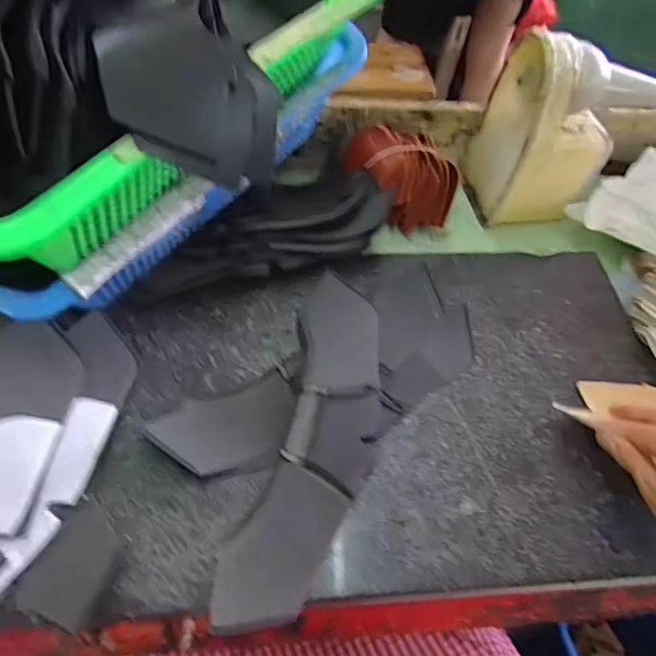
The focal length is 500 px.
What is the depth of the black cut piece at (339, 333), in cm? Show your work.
Edge pixels: (330, 272), (333, 395)
True span ≈ 11.5 cm
Span in pixels = √((333 - 330)² + (395 - 272)²) = 123 px
Depth = focal length × true span / span in pixels = 500 × 11.5 / 123 = 46.7 cm
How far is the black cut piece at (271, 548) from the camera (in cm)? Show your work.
Edge pixels: (302, 466), (223, 634)
True span ≈ 13.8 cm
Span in pixels = √((302 - 223)² + (634 - 466)²) = 186 px
Depth = focal length × true span / span in pixels = 500 × 13.8 / 186 = 37.1 cm
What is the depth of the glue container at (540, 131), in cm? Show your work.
Edge pixels: (575, 38), (489, 226)
True span ≈ 23.7 cm
Span in pixels = √((575 - 489)² + (226 - 38)²) = 207 px
Depth = focal length × true span / span in pixels = 500 × 23.7 / 207 = 57.2 cm
